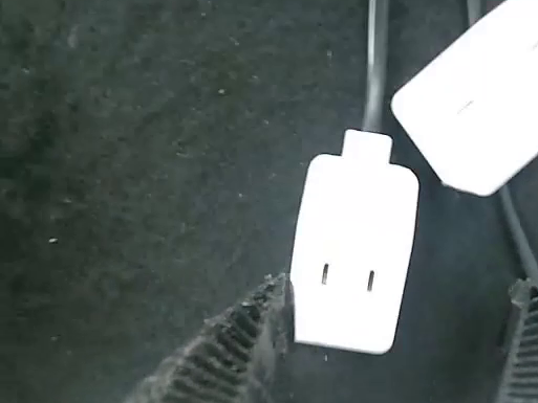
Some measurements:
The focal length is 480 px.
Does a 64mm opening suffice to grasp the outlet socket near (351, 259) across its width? Yes.
